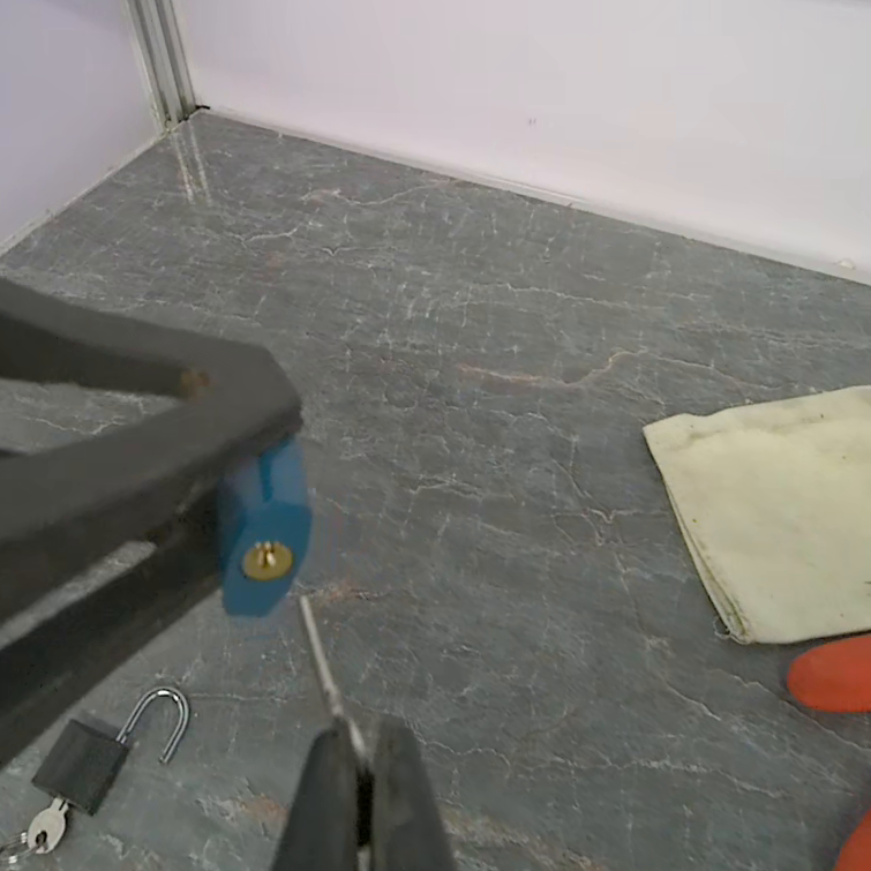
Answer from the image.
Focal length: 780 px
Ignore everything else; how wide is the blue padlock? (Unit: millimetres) 14 mm
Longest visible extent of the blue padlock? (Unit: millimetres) 25 mm
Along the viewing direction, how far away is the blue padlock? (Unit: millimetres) 116 mm
